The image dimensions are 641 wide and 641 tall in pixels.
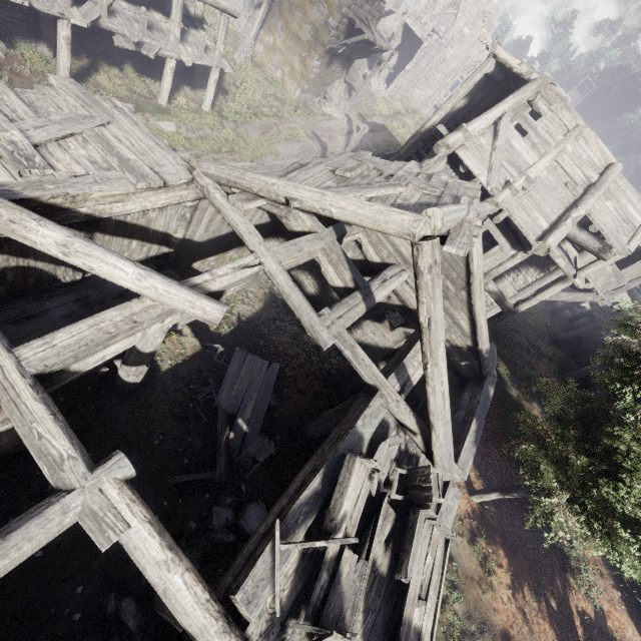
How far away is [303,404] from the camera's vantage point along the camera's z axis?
10711 mm

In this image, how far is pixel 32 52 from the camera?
42.7 ft

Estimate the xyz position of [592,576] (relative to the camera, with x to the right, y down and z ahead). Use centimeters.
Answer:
(945, 889, 1113)

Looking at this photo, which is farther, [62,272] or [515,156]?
[515,156]

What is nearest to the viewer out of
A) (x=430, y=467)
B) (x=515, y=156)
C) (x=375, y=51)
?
(x=430, y=467)

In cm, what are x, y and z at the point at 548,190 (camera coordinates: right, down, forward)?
(823, -469, 1158)

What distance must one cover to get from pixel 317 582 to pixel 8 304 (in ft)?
25.3

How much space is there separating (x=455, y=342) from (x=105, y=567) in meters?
10.4

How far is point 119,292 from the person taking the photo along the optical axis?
782 centimetres

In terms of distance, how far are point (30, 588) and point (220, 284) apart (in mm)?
6414

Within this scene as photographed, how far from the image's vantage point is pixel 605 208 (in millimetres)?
12195

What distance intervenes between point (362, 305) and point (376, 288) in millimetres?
1053

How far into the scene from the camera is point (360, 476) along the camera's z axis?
5223mm

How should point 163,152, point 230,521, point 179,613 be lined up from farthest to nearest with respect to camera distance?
point 230,521 > point 163,152 > point 179,613

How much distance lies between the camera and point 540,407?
16328 mm

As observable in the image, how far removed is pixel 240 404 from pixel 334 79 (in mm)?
28397

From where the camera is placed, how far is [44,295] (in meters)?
6.97

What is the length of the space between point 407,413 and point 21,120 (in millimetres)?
9139

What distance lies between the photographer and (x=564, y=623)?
373 inches

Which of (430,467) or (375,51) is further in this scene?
(375,51)

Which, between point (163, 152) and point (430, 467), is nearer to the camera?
point (430, 467)

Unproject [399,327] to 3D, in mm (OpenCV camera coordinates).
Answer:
(2838, 235, 11570)

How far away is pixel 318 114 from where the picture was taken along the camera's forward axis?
85.5 feet
